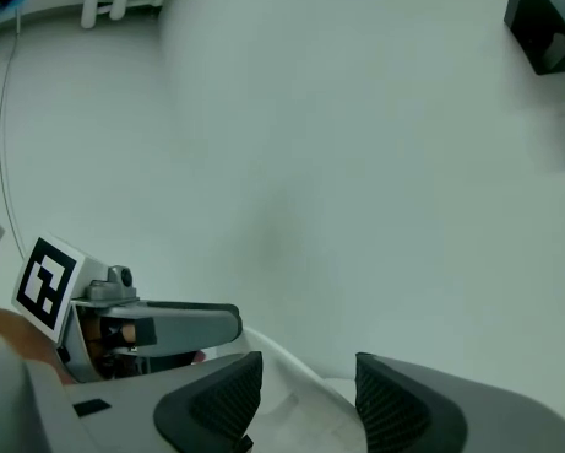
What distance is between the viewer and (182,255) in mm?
730

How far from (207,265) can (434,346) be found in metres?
0.796

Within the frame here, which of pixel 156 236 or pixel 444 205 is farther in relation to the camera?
pixel 156 236

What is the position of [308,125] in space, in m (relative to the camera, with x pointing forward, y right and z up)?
(0.362, 0.048, 0.207)

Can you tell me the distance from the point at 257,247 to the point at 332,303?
11.54 inches

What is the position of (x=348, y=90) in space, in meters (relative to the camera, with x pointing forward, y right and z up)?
(0.285, 0.108, 0.245)

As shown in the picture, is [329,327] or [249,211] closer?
[329,327]

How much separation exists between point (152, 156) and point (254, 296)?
2.459 feet

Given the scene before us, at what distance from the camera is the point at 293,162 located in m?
0.414

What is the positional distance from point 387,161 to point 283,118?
24.7cm

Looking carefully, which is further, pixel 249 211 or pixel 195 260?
pixel 195 260

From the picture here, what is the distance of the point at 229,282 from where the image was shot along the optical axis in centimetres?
73.5

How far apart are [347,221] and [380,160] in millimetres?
133

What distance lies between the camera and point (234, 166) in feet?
1.857

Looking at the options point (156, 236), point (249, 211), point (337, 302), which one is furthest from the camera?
point (156, 236)

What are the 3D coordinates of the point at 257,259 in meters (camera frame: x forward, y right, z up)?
(0.616, -0.084, -0.110)

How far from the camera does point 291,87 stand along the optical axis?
0.361 meters

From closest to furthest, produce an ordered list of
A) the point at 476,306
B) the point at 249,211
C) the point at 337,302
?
the point at 476,306 → the point at 337,302 → the point at 249,211

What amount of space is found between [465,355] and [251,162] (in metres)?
0.702

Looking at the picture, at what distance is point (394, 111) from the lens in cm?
24.5

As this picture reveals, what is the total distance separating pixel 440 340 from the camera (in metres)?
0.258

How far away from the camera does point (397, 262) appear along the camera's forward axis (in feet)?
0.994

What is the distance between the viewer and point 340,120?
31.4 centimetres
